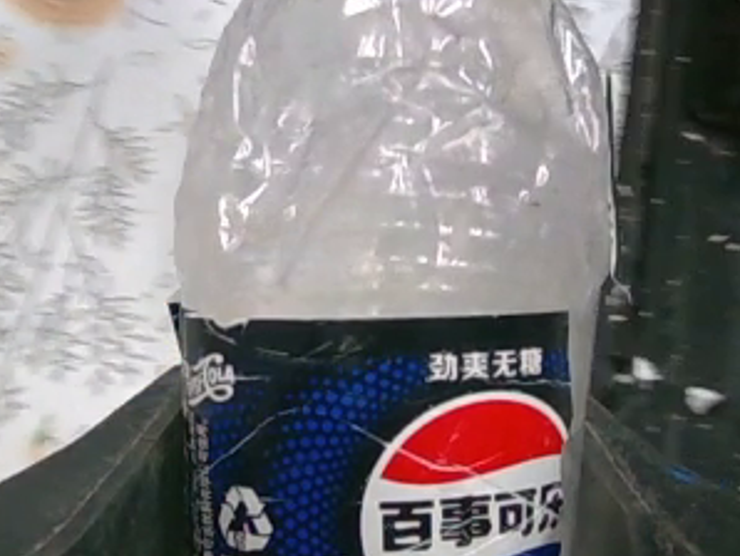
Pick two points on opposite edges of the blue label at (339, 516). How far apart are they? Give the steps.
Actual span ≈ 4.0 cm
Opposite edges: (193, 515), (566, 518)
Span in pixels = √((566 − 193)² + (518 − 515)²) = 373 px
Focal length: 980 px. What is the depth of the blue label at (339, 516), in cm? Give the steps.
Depth = focal length × actual span ÷ span in pixels = 980 × 4.0 ÷ 373 = 10.5 cm
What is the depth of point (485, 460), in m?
0.098
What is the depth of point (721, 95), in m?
0.447
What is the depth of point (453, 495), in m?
0.097
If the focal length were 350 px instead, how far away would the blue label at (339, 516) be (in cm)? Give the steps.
Depth = focal length × actual span ÷ span in pixels = 350 × 4.0 ÷ 373 = 3.8 cm
